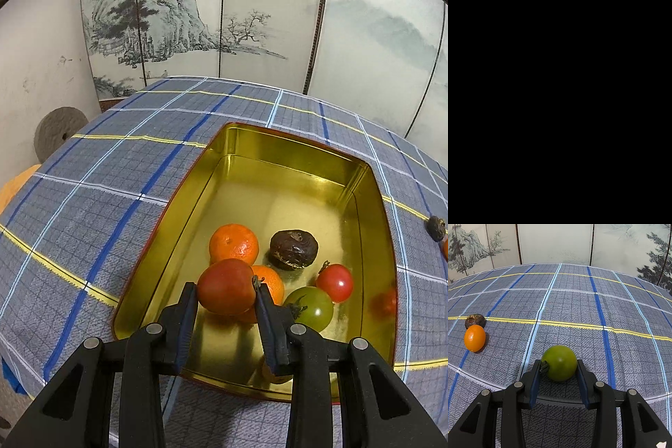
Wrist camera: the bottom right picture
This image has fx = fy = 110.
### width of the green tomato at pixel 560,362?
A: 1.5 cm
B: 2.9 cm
B

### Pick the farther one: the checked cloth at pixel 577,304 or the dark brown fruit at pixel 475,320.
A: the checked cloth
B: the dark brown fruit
A

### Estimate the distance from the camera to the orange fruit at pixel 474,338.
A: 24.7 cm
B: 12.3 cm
B

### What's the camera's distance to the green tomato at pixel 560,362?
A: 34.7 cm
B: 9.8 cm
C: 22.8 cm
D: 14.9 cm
B

